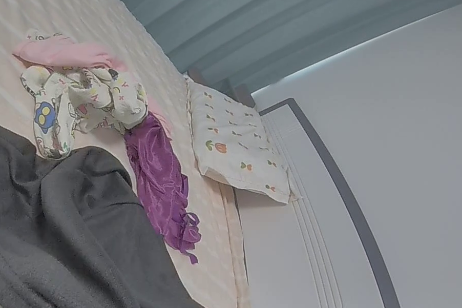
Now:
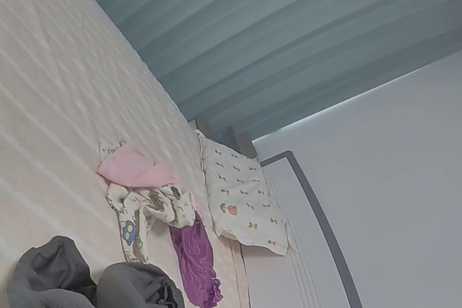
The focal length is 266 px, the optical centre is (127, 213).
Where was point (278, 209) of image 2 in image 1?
[278, 155]
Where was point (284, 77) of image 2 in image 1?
[281, 21]
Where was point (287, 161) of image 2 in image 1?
[288, 108]
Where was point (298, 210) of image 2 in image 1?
[302, 155]
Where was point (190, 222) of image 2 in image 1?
[136, 113]
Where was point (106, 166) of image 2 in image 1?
[25, 47]
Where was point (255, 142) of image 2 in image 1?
[254, 94]
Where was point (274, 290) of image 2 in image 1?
[274, 243]
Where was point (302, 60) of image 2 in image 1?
[300, 3]
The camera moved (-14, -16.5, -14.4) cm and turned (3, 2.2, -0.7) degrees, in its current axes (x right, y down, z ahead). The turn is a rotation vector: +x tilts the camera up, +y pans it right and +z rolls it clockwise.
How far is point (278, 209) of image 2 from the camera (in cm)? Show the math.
In image 1: (278, 155)
Lens distortion: too large to triangulate
Depth by eye ≈ 119.7 cm
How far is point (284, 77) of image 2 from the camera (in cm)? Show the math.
In image 1: (281, 21)
Lens distortion: too large to triangulate
Depth by eye ≈ 141.4 cm
